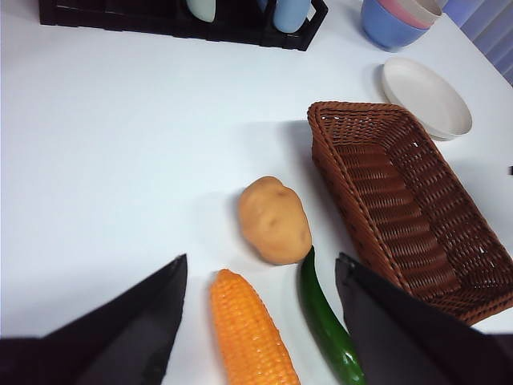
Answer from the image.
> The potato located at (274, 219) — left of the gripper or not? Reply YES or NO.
NO
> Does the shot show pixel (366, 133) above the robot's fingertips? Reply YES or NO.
YES
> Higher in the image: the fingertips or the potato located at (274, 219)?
the potato located at (274, 219)
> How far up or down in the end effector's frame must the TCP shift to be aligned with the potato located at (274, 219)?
down 7.0 centimeters
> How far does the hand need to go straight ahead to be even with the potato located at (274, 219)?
20.3 centimeters
